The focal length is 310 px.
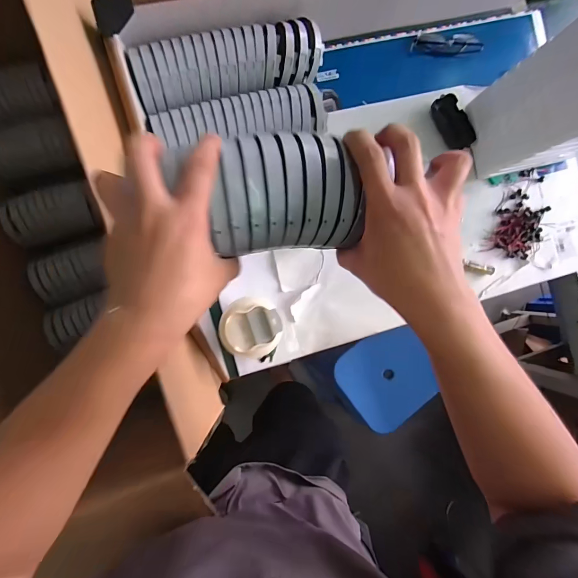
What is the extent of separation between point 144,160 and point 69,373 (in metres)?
0.16

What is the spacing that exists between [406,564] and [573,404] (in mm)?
872

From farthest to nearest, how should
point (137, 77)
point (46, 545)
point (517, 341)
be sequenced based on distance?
point (517, 341) → point (137, 77) → point (46, 545)

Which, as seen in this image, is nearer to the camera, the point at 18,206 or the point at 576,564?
the point at 576,564

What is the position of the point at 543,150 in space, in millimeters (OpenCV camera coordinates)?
(424, -230, 513)

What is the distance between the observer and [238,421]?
1320mm

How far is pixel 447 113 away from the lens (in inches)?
24.39

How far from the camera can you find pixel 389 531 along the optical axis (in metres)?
1.19

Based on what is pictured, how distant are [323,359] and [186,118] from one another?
1009 millimetres

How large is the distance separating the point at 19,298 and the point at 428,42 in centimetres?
98.0

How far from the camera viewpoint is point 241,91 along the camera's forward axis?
51.7 cm

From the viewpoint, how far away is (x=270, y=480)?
493 millimetres

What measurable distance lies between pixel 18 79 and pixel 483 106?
0.87m

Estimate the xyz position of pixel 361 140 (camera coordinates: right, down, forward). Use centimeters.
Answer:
(5.7, -11.6, 24.2)

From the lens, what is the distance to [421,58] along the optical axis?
64.4 cm

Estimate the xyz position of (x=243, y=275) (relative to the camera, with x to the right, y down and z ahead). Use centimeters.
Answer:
(-8.6, -2.5, 58.3)

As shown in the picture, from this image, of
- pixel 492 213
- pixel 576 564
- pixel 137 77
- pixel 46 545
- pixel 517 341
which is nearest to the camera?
pixel 576 564

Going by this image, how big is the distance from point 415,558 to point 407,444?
0.38m

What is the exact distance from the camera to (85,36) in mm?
432

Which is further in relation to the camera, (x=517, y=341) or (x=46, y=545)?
(x=517, y=341)

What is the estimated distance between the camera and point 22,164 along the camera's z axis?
0.60 metres

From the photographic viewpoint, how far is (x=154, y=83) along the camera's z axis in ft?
1.55

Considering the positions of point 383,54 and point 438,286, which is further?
point 383,54
